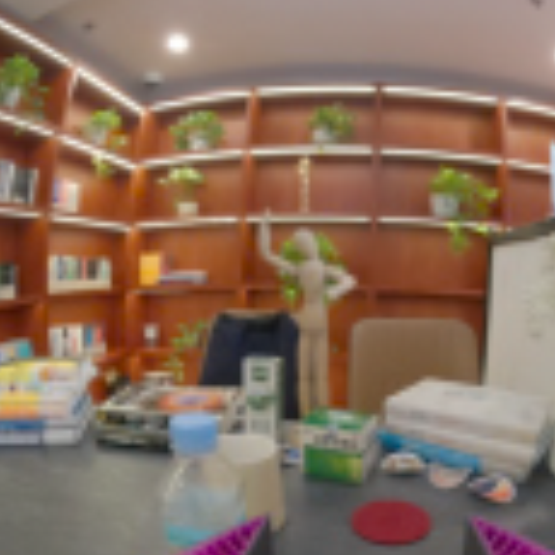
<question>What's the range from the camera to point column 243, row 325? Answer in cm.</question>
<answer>about 130.0 cm</answer>
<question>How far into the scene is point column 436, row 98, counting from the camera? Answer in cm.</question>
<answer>about 245.5 cm</answer>
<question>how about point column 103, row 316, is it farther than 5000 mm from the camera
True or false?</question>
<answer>false</answer>
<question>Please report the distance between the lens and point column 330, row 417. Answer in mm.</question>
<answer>about 527 mm</answer>
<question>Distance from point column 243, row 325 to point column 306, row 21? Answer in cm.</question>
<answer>about 179.4 cm</answer>
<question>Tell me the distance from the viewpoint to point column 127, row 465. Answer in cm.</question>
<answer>about 53.6 cm</answer>
